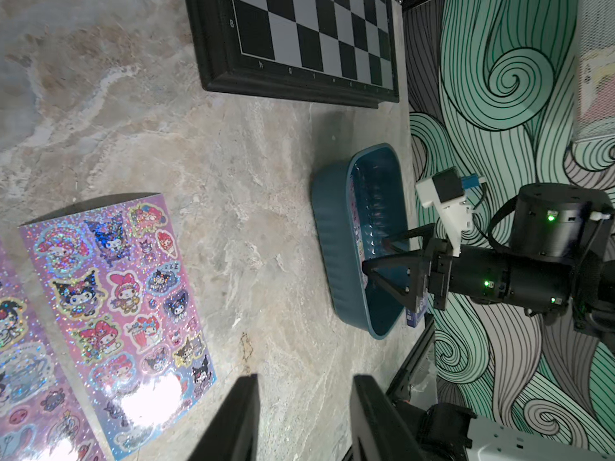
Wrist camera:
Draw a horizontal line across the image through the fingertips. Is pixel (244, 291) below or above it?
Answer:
above
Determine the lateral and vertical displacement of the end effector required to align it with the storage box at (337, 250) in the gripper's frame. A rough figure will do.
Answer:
right 0.04 meters; down 0.10 meters
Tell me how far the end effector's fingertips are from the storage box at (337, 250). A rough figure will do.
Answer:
0.27 meters
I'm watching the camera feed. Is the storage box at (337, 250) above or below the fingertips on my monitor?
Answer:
above
